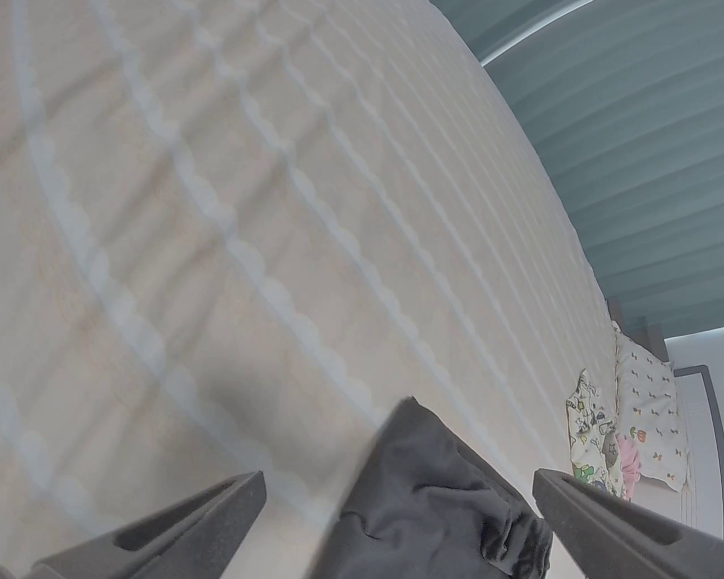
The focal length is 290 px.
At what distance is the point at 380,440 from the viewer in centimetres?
17.9

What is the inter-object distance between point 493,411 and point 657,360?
145.7cm

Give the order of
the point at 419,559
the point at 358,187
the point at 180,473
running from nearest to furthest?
1. the point at 180,473
2. the point at 419,559
3. the point at 358,187

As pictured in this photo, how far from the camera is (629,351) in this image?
3.144ft

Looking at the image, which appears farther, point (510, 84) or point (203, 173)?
point (510, 84)

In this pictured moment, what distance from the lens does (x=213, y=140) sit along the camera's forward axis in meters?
0.18

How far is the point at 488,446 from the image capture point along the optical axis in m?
0.26

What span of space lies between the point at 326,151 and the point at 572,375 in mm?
610

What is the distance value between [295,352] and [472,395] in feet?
0.63

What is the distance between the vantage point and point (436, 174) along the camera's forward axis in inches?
14.23

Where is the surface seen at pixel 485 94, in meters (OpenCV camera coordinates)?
(0.335, -0.575, 0.730)

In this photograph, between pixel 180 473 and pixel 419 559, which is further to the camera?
pixel 419 559

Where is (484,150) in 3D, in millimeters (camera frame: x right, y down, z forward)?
(232, -282, 527)

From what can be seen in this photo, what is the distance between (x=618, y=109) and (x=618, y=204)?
1.480ft

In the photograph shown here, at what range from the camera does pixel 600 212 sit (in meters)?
1.16

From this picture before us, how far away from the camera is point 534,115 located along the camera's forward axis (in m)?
1.14

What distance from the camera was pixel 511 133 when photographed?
2.511 feet

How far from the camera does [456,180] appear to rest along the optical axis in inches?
15.34

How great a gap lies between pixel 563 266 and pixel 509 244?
0.38 m

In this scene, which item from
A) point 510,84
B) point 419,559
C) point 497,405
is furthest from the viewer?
point 510,84

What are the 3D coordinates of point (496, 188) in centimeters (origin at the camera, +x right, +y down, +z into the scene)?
(23.6, -18.8, 49.0)

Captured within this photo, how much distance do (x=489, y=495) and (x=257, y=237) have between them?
0.27 m
